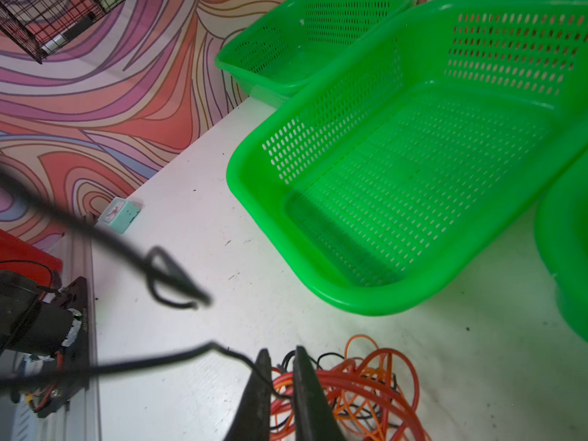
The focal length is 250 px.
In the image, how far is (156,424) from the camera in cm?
25.6

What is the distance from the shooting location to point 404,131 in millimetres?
359

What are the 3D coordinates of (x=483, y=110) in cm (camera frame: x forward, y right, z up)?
(33.3, 24.2, 13.3)

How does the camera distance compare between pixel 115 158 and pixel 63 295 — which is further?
pixel 115 158

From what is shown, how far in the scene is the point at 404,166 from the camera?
32.7 centimetres

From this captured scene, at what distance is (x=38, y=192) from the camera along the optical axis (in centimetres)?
50.0

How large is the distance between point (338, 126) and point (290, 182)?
105 mm

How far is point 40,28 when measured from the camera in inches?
15.27

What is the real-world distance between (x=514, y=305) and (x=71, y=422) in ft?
1.607

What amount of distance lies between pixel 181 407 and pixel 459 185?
380 mm

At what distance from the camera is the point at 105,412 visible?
0.924 ft

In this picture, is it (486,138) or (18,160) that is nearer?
(486,138)

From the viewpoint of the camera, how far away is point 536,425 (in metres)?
0.178

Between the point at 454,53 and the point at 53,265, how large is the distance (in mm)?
773

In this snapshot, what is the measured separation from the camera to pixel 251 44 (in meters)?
0.593

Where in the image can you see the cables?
(370, 381)

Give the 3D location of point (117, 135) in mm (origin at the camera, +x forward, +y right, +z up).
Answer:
(538, -404, 183)
